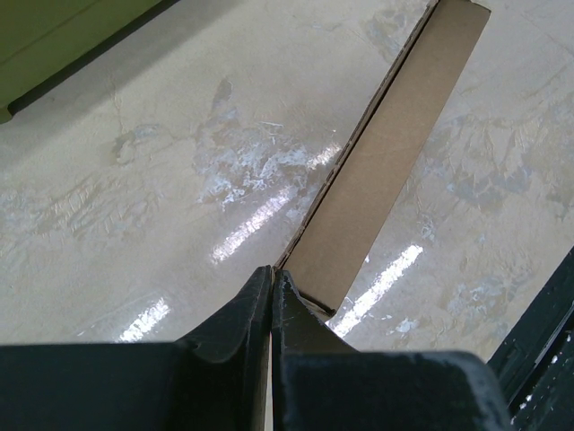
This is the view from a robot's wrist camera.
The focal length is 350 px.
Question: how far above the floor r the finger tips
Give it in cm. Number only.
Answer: 13.9

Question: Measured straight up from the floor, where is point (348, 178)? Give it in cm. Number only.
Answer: 13.4

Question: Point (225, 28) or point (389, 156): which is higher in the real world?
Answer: point (389, 156)

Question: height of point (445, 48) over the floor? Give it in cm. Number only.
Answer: 13.3

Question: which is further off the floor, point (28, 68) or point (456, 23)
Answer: point (456, 23)

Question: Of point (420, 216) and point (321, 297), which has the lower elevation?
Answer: point (420, 216)

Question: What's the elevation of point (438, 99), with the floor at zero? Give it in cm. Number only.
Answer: 13.4

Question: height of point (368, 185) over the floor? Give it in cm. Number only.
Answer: 13.5

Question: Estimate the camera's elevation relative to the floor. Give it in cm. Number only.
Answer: 28.9

